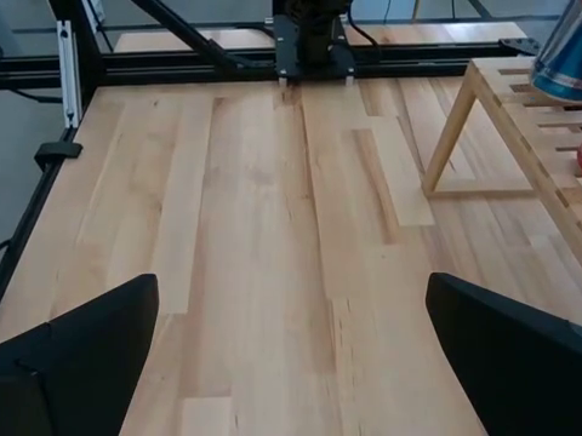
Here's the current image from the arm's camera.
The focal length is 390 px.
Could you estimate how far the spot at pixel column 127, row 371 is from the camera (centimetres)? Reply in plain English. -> Relative to the camera, the spot at pixel column 127, row 371 sits at a depth of 8.4 cm.
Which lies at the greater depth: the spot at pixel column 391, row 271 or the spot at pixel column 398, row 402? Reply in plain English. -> Of the spot at pixel column 391, row 271 and the spot at pixel column 398, row 402, the one with the larger depth is the spot at pixel column 391, row 271.
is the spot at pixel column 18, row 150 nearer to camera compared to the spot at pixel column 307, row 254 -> no
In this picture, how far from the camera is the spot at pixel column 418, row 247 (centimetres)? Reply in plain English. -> From the viewpoint of this photo, the spot at pixel column 418, row 247 is 44.3 cm away.
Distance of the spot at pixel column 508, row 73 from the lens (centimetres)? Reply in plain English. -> The z-distance from the camera to the spot at pixel column 508, row 73 is 36.0 cm.
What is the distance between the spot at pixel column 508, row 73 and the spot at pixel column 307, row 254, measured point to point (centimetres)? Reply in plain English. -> Measured point to point, the spot at pixel column 508, row 73 and the spot at pixel column 307, row 254 are 25.1 cm apart.
